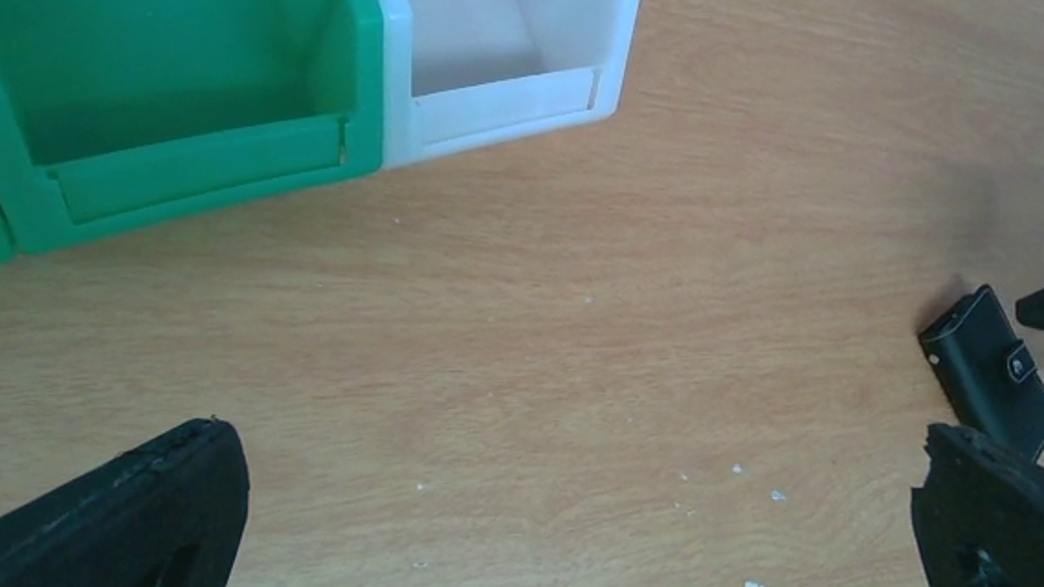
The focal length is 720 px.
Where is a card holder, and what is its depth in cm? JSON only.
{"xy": [986, 369], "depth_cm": 45.2}
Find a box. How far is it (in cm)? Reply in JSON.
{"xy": [509, 32], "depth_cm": 36.6}
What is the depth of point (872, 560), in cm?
39.4
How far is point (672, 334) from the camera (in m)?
0.369
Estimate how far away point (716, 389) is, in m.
0.372
